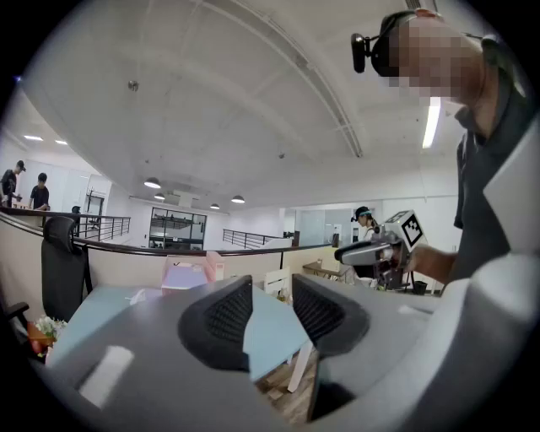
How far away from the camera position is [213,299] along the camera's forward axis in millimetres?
62

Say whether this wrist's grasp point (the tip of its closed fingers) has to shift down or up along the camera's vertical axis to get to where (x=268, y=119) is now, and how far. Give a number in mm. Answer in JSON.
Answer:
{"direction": "up", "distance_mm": 2140}

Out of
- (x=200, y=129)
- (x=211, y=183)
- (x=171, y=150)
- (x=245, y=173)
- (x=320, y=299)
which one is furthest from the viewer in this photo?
(x=211, y=183)

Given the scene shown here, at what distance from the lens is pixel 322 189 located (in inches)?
152.74

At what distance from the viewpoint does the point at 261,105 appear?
82.57 inches

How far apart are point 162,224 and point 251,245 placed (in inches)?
197.88

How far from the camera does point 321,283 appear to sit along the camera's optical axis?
75 mm

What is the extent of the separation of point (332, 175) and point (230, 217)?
5475mm

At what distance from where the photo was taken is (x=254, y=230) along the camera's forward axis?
237.92 inches

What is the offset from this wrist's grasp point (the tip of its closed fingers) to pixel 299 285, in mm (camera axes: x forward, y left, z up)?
(-22, -13, -1)

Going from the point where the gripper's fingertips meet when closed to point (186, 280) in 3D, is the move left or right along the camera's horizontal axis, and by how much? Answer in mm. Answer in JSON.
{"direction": "left", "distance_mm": 380}

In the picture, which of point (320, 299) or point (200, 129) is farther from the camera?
point (200, 129)

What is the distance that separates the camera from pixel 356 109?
5.687ft

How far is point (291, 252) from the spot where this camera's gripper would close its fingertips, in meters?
1.691

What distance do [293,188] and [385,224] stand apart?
446.4 centimetres

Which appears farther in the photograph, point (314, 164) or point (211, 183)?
point (211, 183)

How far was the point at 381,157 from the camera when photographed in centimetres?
269.8

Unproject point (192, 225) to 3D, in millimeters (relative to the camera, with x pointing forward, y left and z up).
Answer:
(6406, 4420, -640)

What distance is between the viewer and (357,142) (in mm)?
2556

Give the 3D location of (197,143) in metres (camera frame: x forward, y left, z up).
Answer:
(3.190, 2.212, 2.109)

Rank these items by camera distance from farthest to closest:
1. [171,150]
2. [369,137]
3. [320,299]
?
[171,150] → [369,137] → [320,299]

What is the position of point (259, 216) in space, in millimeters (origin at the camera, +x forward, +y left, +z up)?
(5975, 592, -101)

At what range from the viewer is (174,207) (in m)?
5.942

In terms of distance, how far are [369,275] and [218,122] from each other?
3.666 m

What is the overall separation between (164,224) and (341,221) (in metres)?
8.685

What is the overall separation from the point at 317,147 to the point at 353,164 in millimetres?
1203

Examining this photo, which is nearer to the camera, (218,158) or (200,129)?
(200,129)
